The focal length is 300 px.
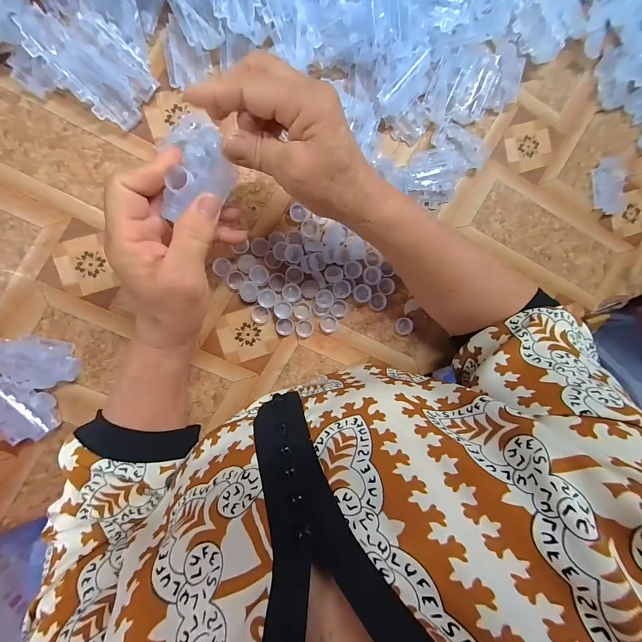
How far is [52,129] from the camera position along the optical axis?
29.6 cm

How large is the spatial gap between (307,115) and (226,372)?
0.263 meters

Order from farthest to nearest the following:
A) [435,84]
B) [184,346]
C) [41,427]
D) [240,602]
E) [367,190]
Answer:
[435,84], [41,427], [184,346], [367,190], [240,602]

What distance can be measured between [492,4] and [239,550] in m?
0.563

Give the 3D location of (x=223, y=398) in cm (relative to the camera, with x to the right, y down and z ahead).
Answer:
(-11.2, 9.0, 34.2)

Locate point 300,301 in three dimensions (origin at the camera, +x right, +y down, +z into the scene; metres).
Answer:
(-0.023, -0.022, 0.344)

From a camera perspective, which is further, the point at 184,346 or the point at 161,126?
the point at 161,126

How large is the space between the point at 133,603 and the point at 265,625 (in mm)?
83

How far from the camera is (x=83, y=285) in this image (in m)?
0.312

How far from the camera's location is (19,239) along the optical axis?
300 millimetres

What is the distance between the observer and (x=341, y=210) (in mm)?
222

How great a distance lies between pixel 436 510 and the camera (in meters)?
0.173

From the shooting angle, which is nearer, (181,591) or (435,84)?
(181,591)

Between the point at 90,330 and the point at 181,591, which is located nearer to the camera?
the point at 181,591

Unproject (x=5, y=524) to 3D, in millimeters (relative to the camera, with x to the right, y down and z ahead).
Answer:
(-334, 216, 315)

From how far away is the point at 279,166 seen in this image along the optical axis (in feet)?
0.652

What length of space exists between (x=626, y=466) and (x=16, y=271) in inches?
20.36

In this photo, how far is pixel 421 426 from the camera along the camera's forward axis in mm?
219

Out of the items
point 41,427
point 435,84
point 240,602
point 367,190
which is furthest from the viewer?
point 435,84

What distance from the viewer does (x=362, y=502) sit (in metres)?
0.192

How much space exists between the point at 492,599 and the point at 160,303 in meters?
0.252

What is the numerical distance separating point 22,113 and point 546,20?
0.570 m

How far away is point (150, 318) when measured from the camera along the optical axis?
0.218 meters
